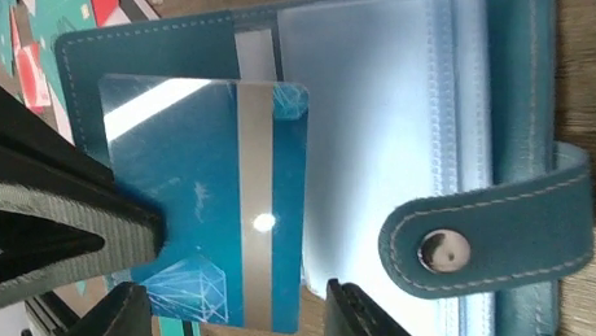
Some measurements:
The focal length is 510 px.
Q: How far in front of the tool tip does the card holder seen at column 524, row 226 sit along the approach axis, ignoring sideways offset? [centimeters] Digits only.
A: 0.9
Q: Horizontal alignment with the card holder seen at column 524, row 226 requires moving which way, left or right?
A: right
